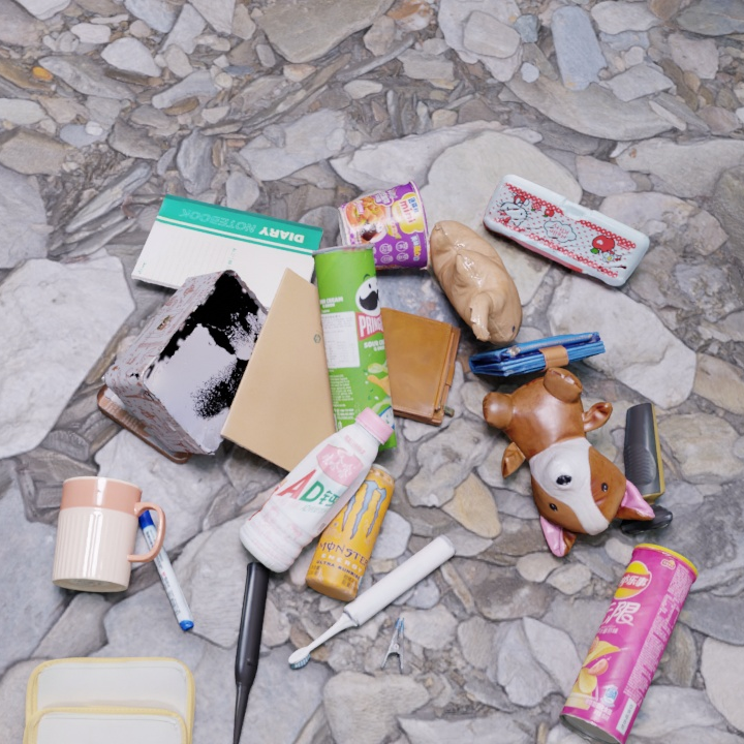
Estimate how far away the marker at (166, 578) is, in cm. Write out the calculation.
Opposite edges: (143, 511), (188, 631)
Physical size across the line of sight ≈ 13.8 cm
Size in pixels = √((188 - 143)² + (631 - 511)²) = 128 px
Focal length ≈ 950 px
Depth = focal length × physical size / size in pixels = 950 × 13.8 / 128 = 102.4 cm
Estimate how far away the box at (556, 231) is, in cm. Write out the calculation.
Opposite edges: (491, 197), (638, 265)
Physical size across the line of sight ≈ 20.5 cm
Size in pixels = √((638 - 491)² + (265 - 197)²) = 162 px
Depth = focal length × physical size / size in pixels = 950 × 20.5 / 162 = 120.2 cm
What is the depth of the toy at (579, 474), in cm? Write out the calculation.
Opposite edges: (532, 379), (596, 535)
Physical size across the line of sight ≈ 18.9 cm
Size in pixels = √((596 - 532)² + (535 - 379)²) = 169 px
Depth = focal length × physical size / size in pixels = 950 × 18.9 / 169 = 106.2 cm
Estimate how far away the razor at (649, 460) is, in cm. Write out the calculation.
Opposite edges: (630, 406), (650, 530)
Physical size across the line of sight ≈ 14.7 cm
Size in pixels = √((650 - 630)² + (530 - 406)²) = 126 px
Depth = focal length × physical size / size in pixels = 950 × 14.7 / 126 = 110.8 cm
